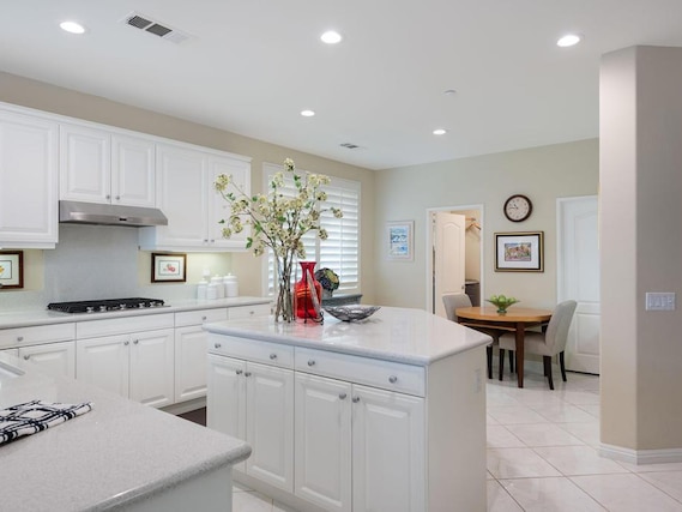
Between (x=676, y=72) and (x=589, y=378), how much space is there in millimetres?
3427

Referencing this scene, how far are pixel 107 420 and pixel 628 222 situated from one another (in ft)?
10.4

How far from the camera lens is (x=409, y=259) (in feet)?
21.9

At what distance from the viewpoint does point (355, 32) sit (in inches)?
112

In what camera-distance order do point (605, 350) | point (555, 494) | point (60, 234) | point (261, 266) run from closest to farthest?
point (555, 494), point (605, 350), point (60, 234), point (261, 266)

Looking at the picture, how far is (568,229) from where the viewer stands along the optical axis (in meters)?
5.40

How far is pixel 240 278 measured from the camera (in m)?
5.12

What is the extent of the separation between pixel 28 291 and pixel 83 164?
3.51 feet

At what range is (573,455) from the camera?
3.14m

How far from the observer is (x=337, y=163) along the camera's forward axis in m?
6.44

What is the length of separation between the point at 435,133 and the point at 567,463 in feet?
11.2

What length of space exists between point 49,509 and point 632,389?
3.32 m

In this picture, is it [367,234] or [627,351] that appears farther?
[367,234]

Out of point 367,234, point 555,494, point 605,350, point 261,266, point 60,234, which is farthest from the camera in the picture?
point 367,234

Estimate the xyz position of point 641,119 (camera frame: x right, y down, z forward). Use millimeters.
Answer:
(1993, -905, 3003)

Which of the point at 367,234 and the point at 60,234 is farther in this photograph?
the point at 367,234

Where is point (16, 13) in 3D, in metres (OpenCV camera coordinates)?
(-1.85, -1.38, 2.62)

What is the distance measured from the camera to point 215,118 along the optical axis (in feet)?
14.9

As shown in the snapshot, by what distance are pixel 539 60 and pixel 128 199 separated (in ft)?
11.1

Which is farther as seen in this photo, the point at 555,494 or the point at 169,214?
the point at 169,214

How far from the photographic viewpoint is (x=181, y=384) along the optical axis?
3.92 metres

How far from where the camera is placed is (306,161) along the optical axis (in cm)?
595

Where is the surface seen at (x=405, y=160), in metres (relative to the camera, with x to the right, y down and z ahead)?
(0.91, -1.34, 6.36)
